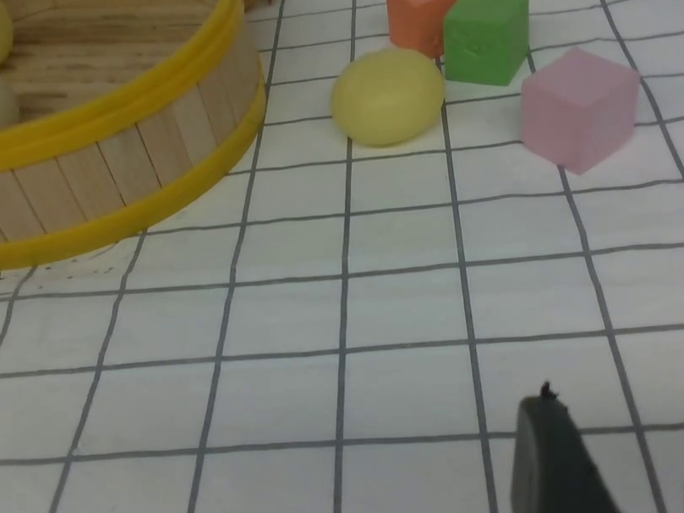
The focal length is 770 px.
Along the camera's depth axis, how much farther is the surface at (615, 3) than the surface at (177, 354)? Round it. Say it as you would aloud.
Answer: thirteen centimetres
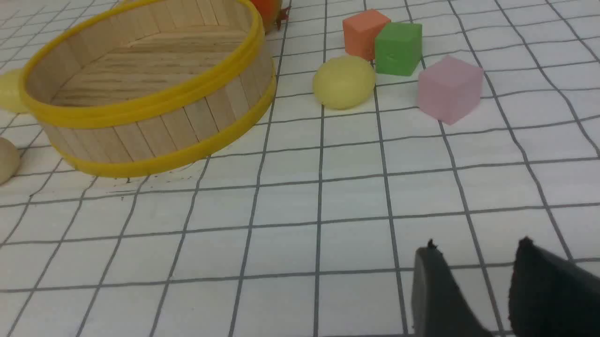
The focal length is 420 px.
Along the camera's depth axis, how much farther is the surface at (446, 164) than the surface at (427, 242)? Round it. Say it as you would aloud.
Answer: four centimetres
